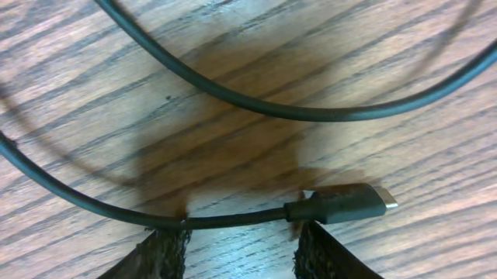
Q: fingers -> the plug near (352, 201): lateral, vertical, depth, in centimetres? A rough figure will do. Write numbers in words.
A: four centimetres to the right / one centimetre up / zero centimetres back
